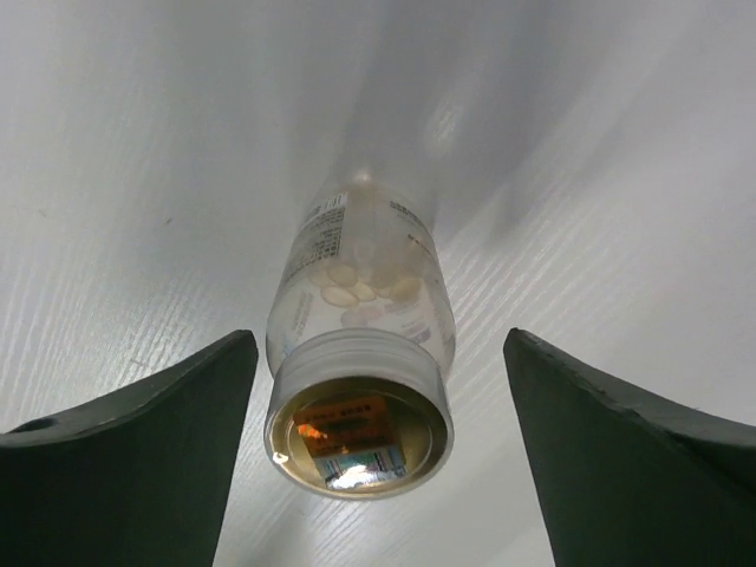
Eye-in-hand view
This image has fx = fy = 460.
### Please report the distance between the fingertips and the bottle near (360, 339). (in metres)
0.056

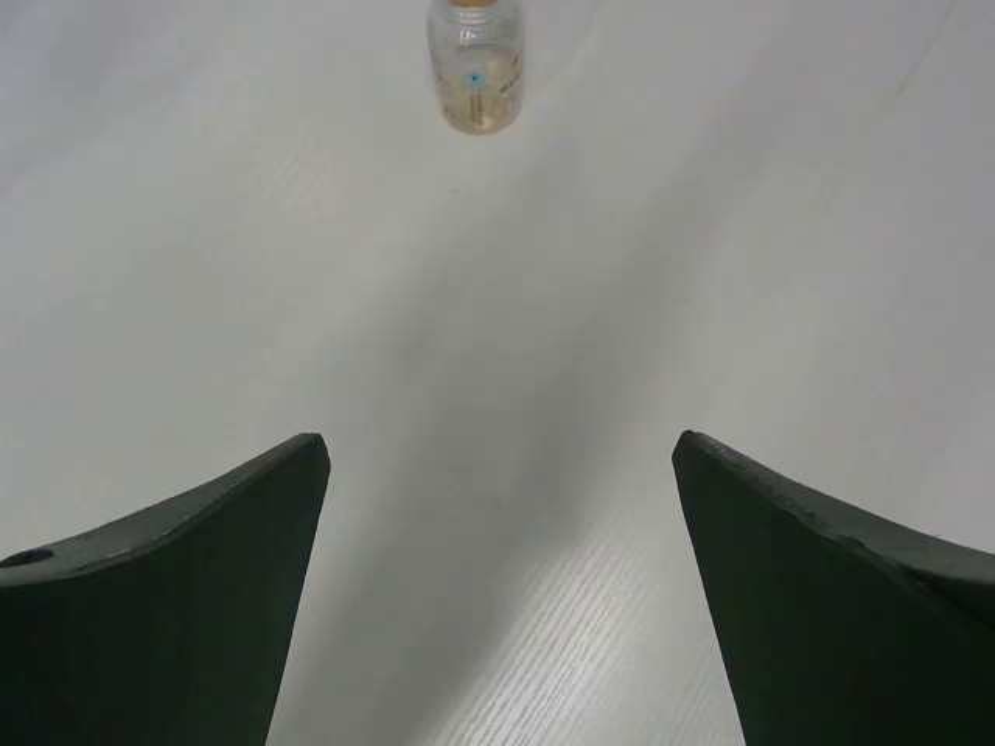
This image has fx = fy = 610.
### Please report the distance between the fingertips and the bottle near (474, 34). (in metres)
0.232

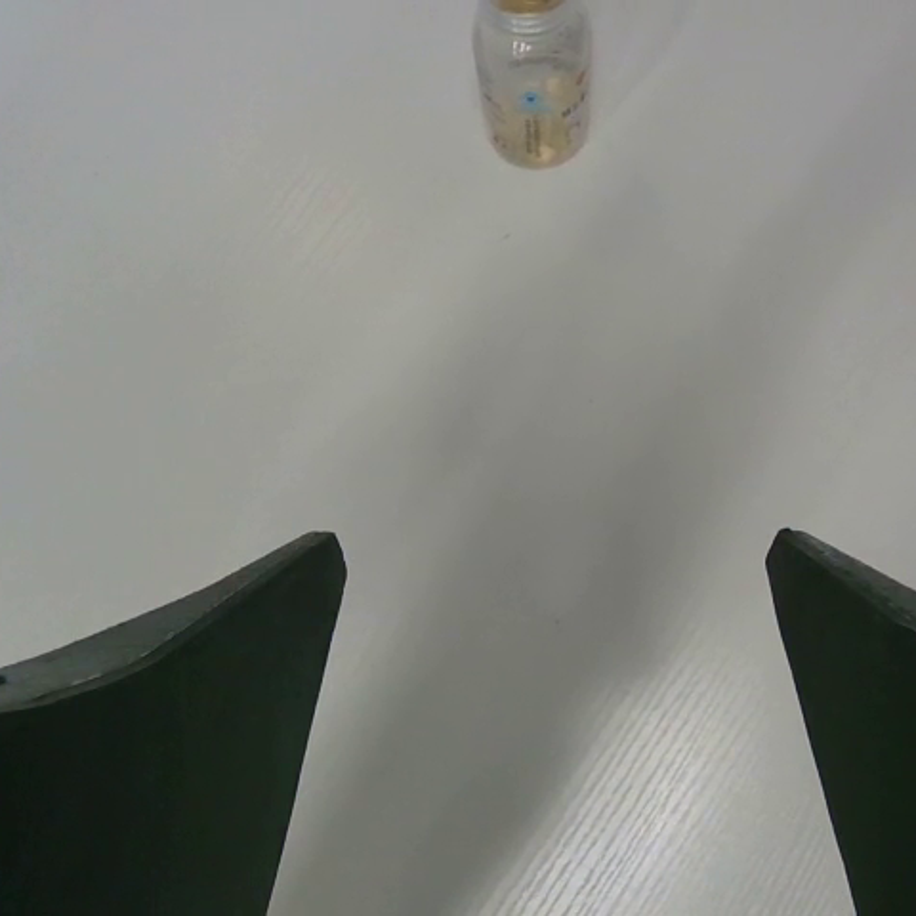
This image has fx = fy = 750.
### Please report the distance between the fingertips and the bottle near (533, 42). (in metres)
0.231

